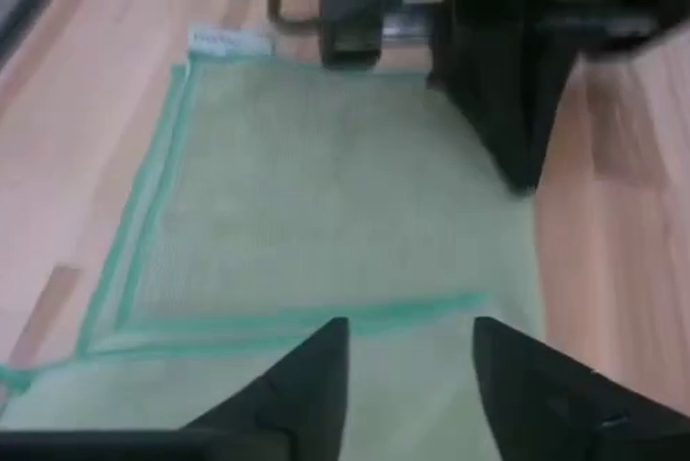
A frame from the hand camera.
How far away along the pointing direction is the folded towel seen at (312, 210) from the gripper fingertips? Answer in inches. 5.0 inches
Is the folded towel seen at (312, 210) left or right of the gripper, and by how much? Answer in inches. 1.5 inches left
